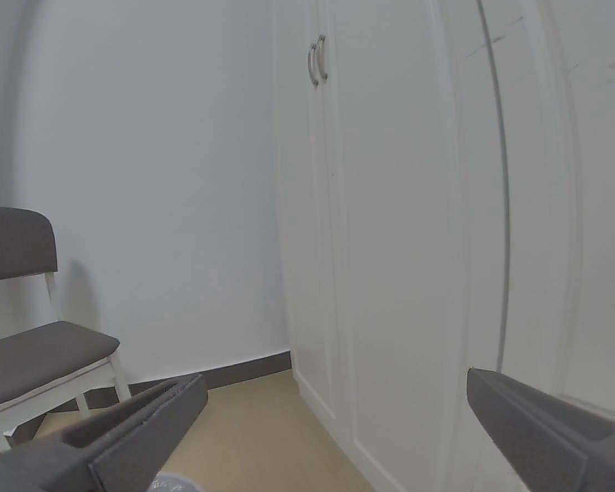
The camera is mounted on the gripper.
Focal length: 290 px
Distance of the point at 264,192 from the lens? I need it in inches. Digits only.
45.4

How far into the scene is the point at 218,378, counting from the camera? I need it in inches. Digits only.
44.9

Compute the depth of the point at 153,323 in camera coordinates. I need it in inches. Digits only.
40.6

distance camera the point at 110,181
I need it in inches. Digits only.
36.6

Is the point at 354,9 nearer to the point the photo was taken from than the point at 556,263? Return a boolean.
False

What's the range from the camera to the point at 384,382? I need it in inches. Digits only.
19.5

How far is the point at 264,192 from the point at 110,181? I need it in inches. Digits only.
23.3

